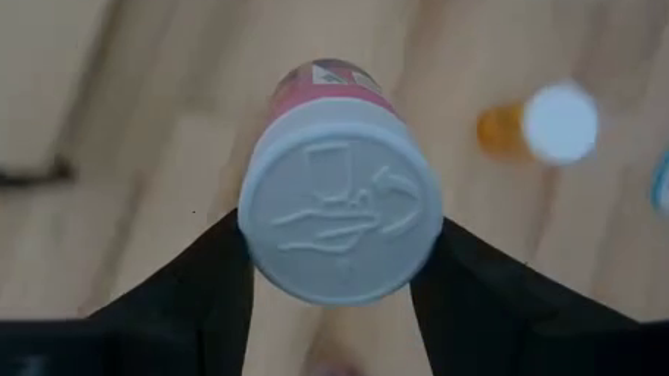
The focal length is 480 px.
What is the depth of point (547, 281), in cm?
7.2
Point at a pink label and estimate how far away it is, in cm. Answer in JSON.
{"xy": [329, 77], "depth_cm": 11.0}
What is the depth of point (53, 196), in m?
0.309
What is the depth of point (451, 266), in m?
0.081
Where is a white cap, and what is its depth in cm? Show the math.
Location: (561, 113)
Edges: (560, 84), (560, 163)
Size in pixels = 163 - 84 = 79 px
Real size: about 4.7 cm
Distance from the camera = focal length * real size / size in pixels = 480 * 4.7 / 79 = 28.6 cm
